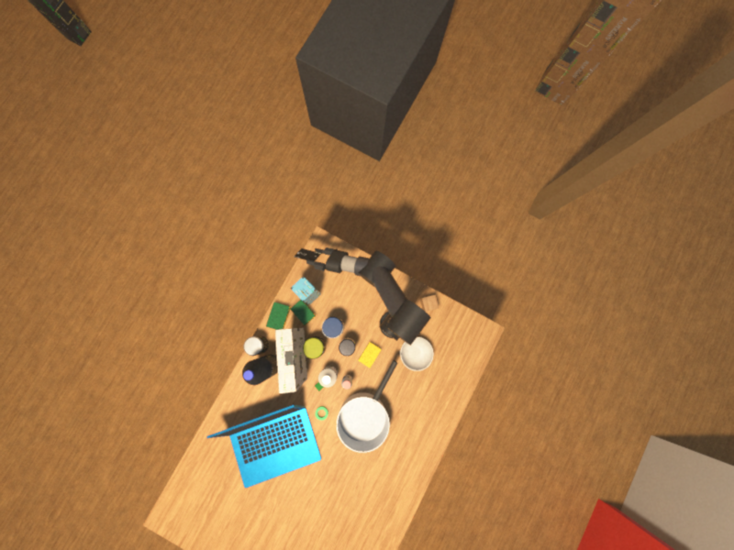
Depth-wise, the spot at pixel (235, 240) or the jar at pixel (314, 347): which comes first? the jar at pixel (314, 347)
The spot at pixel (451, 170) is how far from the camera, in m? 2.4 metres
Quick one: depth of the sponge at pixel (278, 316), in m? 1.5 metres
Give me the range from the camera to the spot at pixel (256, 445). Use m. 1.5 metres
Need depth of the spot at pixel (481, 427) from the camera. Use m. 2.2 metres
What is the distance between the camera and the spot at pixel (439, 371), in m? 1.5 metres
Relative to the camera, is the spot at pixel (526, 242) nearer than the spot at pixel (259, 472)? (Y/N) N
